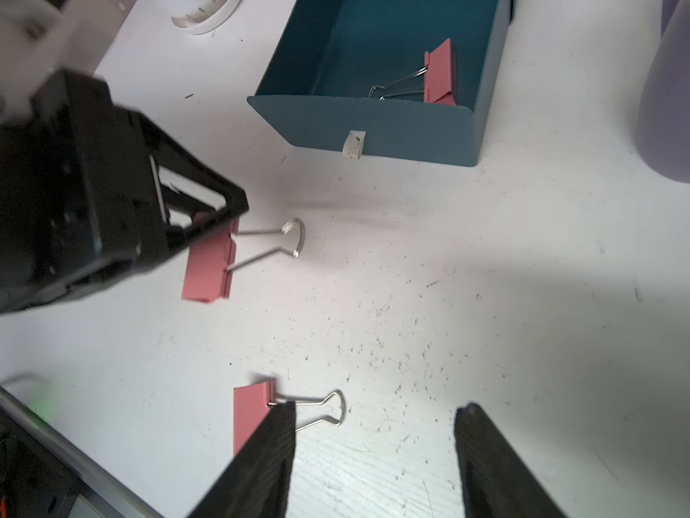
Of the left or right border of the picture, which does the pink binder clip seen at column 211, row 255 sit away from? Answer: right
Would lifting the pink binder clip seen at column 211, row 255 straight up in the picture leave it on the left side of the image? Answer: yes
